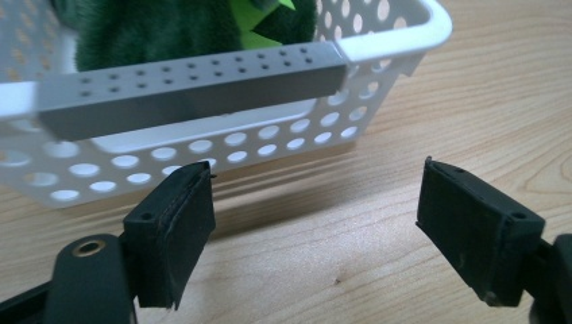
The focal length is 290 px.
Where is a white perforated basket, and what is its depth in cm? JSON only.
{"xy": [379, 34], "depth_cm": 9.2}
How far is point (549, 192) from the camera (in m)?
0.159
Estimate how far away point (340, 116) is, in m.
0.130
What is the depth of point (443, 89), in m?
0.195
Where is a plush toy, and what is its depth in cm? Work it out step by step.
Location: (134, 31)
Edge pixels: (78, 35), (312, 35)
Apparent size = 312 - 78 = 234 px
True size ~ 11.0 cm
Distance = focal length * true size / apparent size = 290 * 11.0 / 234 = 13.6 cm
